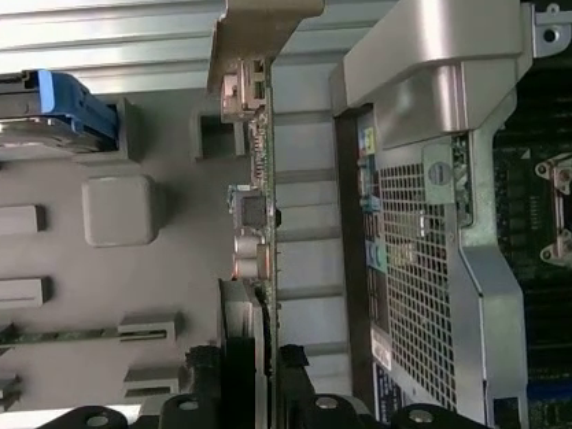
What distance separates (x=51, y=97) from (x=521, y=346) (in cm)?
19.9

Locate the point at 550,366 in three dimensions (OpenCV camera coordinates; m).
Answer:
(0.173, 0.100, 0.375)

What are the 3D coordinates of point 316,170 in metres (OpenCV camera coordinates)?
(0.020, -0.030, 0.372)

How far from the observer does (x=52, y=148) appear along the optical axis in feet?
0.906

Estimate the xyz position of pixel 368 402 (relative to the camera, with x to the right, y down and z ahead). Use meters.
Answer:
(0.053, 0.123, 0.364)

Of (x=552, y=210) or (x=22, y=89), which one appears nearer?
(x=22, y=89)

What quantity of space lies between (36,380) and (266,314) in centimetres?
26.8

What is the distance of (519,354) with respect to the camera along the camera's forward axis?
0.213 meters

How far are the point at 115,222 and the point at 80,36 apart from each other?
0.198 metres

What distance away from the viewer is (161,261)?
0.356 metres

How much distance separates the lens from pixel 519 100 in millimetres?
364

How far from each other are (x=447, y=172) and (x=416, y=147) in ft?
0.129

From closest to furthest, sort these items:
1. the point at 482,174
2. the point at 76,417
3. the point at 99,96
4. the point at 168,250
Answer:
the point at 76,417 → the point at 482,174 → the point at 99,96 → the point at 168,250

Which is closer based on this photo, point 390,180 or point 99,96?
point 390,180

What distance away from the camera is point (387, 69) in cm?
24.5

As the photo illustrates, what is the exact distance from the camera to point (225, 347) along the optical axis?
0.465 ft

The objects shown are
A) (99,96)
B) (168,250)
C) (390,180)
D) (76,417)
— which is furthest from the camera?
(168,250)

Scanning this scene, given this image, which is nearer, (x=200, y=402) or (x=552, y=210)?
(x=200, y=402)

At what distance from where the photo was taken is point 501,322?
0.211m

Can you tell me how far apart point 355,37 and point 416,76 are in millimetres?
153

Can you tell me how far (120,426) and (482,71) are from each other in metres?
0.178

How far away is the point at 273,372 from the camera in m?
0.139

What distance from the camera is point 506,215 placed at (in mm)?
366
